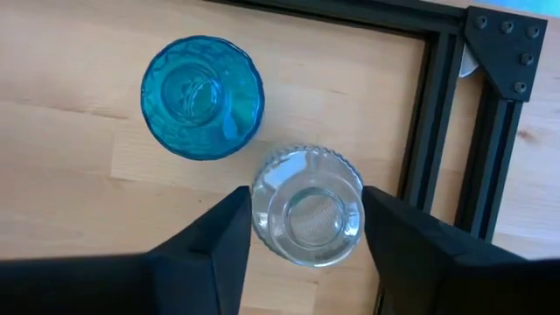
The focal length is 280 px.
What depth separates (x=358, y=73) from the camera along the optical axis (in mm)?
229

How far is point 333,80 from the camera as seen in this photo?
0.228 metres

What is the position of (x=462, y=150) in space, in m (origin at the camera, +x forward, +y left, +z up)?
(0.234, -0.152, 0.004)

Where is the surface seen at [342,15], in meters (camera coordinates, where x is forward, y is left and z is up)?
(0.215, -0.048, 0.107)

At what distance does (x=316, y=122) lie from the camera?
0.231m

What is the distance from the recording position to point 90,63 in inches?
8.61

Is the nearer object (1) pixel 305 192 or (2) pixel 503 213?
(1) pixel 305 192

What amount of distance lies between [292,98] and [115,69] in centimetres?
14.1

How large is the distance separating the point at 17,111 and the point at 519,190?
0.406m

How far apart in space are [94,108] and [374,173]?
0.232 meters

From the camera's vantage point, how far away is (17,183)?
223 mm

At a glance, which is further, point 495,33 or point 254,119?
point 495,33

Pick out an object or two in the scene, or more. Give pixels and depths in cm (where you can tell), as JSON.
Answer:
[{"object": "teal vase", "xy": [201, 96], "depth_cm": 13.7}, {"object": "clear vase", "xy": [305, 206]}, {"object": "black frame rail", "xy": [437, 131], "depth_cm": 22.0}]

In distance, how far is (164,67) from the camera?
0.138 m

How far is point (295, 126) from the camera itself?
0.230 meters

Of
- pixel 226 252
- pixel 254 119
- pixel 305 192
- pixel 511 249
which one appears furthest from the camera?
pixel 511 249

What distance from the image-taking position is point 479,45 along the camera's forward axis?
0.693 ft

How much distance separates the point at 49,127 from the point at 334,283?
0.264 metres
